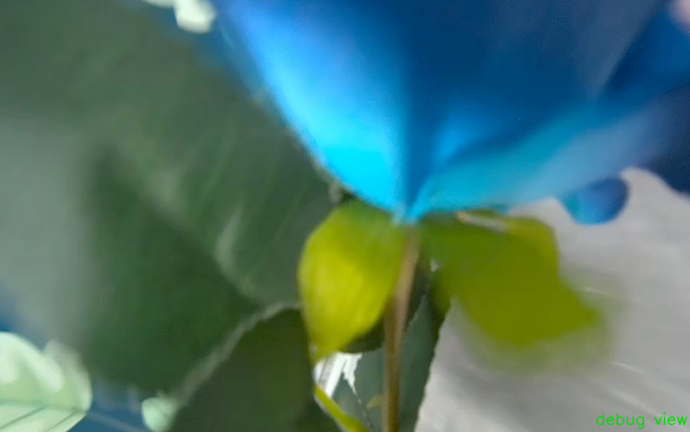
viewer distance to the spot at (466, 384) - 12.6 centimetres
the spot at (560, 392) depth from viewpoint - 10.6 centimetres
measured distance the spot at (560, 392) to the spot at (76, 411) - 19.3 centimetres
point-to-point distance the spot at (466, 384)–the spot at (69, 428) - 16.6 centimetres
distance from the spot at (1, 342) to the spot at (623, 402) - 21.6 centimetres
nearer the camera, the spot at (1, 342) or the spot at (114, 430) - The spot at (1, 342)
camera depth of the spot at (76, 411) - 16.3 centimetres
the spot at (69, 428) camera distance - 16.2 centimetres
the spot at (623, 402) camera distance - 9.5 centimetres
